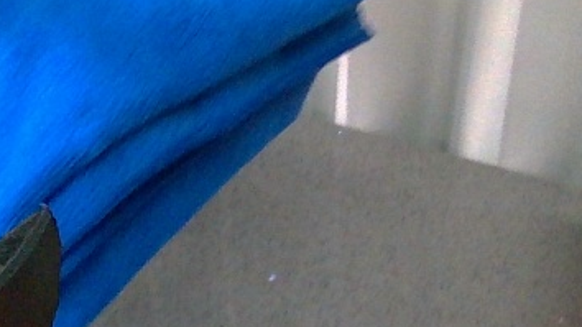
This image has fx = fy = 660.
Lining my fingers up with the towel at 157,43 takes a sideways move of 4 cm left.
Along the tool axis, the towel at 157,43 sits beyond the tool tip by 8 cm.
